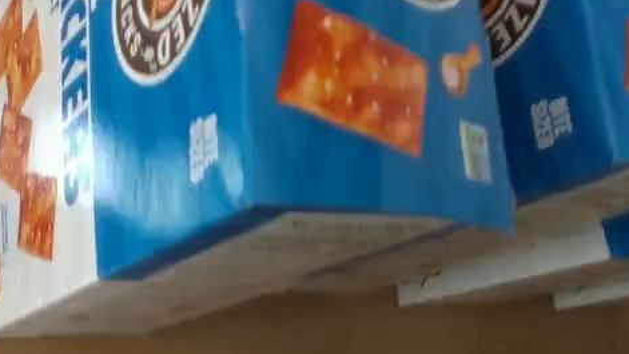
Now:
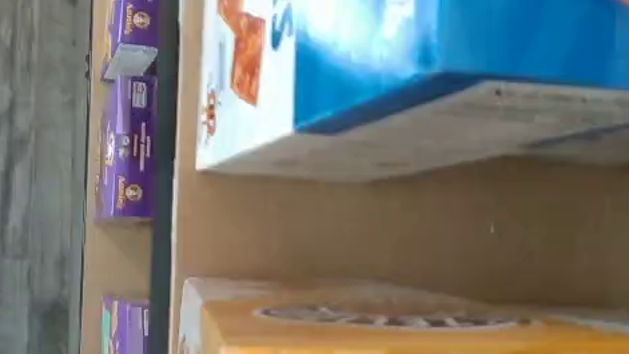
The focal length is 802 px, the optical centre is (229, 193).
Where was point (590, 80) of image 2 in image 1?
[369, 207]
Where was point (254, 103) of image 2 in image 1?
[49, 258]
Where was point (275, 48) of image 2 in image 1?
[71, 203]
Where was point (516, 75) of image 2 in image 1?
[312, 206]
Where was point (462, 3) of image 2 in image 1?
[262, 148]
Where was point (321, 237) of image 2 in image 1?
out of view
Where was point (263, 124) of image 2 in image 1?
[61, 278]
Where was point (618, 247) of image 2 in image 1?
out of view
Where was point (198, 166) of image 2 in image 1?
out of view
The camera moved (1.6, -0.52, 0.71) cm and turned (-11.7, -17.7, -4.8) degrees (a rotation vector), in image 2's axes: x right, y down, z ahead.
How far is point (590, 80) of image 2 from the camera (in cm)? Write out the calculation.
Match in image 1: (369, 207)
Lens distortion: small
Corrected for the turn = (369, 207) rotated by (11.7, 17.7, 4.8) degrees = (659, 57)
Shift in x = 659 - 590 = 69 px
Pixels from centre = 659 - 229 = 430 px
Depth = (focal length × move right - pixels from centre × move ahead) / shift = (802 × 1.6 - 430 × 0.71) / 69 = (1283.2 - 305.3) / 69 = 977.9 / 69 = 14.2 cm
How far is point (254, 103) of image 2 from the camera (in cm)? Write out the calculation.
Match in image 1: (49, 258)
Lens distortion: small
Corrected for the turn = (49, 258) rotated by (11.7, 17.7, 4.8) degrees = (302, 88)
Shift in x = 302 - 254 = 48 px
Pixels from centre = 302 - 229 = 73 px
Depth = (focal length × move right - pixels from centre × move ahead) / shift = (802 × 1.6 - 73 × 0.71) / 48 = (1283.2 - 51.83) / 48 = 1231.37 / 48 = 25.7 cm
